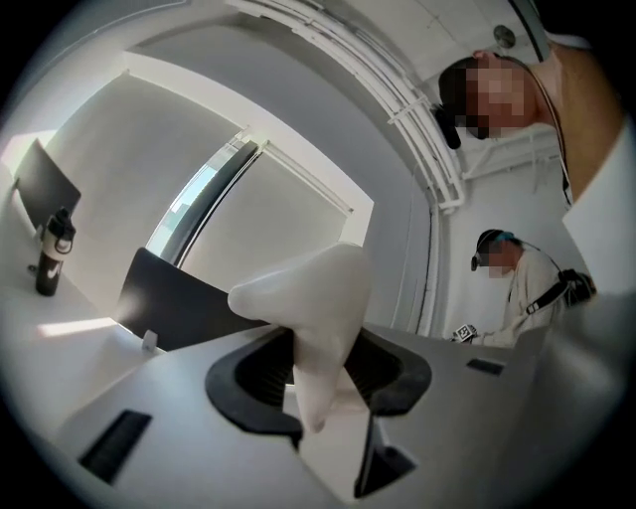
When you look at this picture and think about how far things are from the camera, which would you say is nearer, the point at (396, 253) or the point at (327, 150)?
The point at (327, 150)
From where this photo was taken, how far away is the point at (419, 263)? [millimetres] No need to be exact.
1292 millimetres
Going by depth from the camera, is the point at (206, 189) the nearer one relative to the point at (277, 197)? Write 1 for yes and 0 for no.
1
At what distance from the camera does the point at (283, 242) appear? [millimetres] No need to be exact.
772 millimetres
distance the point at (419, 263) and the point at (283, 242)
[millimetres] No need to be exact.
1295 millimetres
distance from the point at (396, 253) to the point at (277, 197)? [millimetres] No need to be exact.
885 millimetres
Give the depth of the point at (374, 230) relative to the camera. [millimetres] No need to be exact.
864 millimetres
